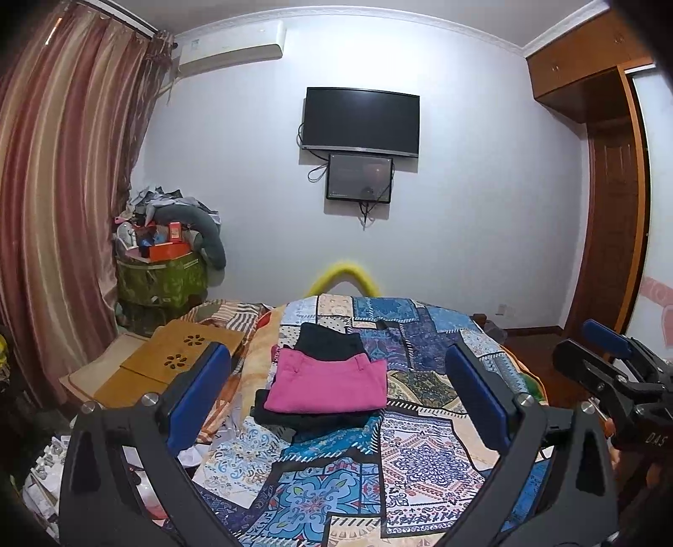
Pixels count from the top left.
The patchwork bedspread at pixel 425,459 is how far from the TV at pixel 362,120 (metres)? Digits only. 1.640
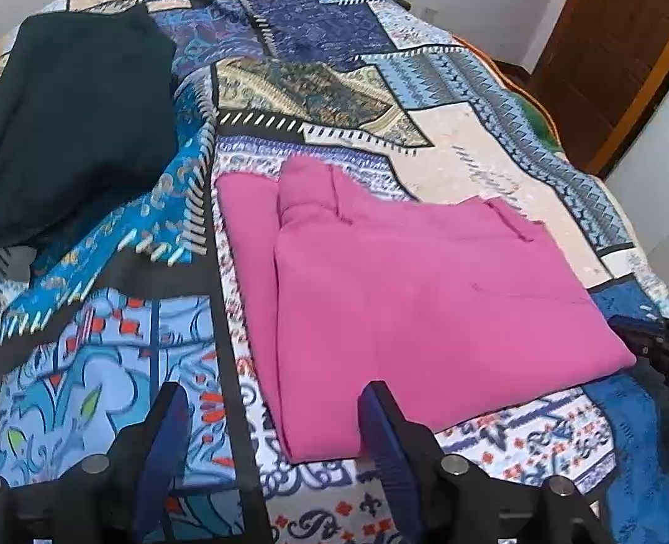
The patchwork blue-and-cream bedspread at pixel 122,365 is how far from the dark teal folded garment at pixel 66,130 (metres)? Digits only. 0.236
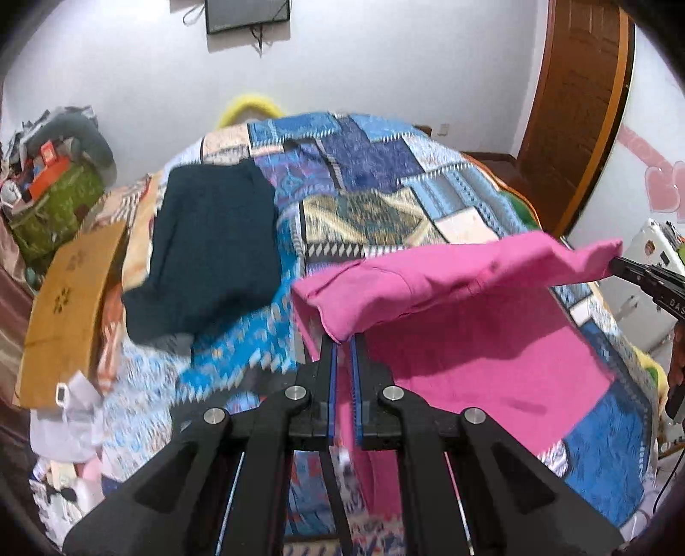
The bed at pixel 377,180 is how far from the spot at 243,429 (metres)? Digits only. 0.560
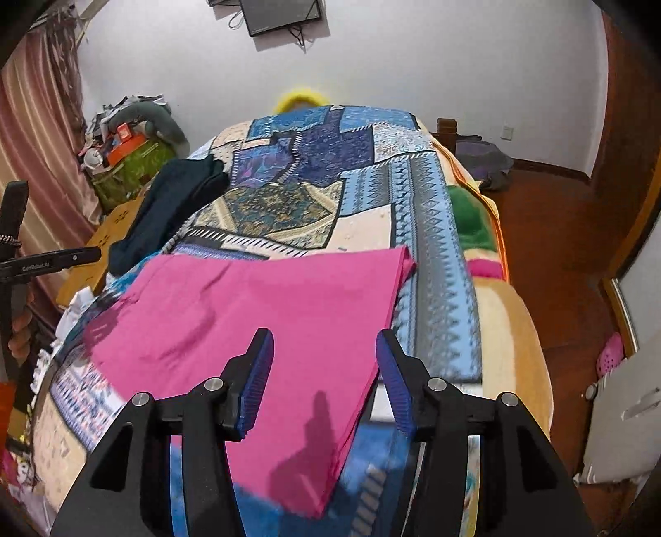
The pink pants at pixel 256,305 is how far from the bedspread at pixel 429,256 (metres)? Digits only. 0.196
